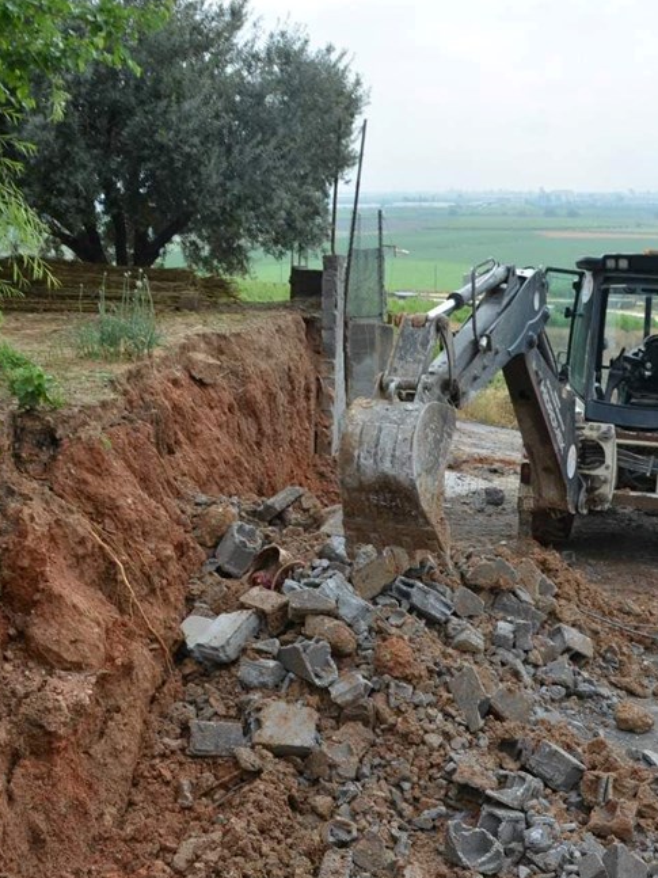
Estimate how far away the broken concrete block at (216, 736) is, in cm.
778.1
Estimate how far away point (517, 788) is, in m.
7.59
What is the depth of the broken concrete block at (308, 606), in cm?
862.5
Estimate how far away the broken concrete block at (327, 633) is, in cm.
843.8
